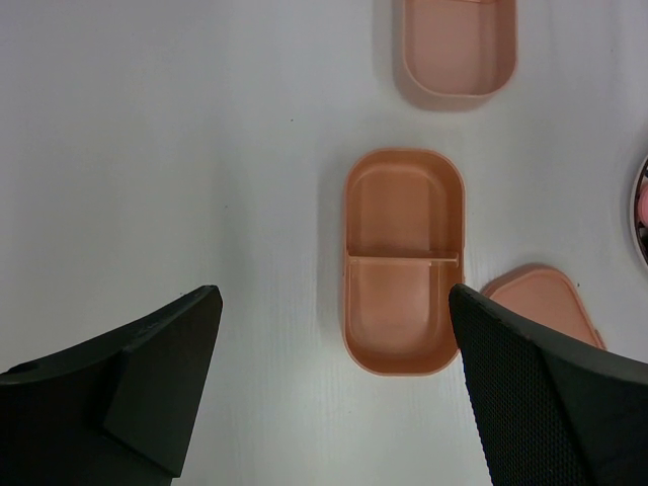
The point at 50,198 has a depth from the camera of 35.7 cm.
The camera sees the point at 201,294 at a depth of 13.6 cm.
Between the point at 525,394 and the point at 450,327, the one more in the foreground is the point at 525,394.
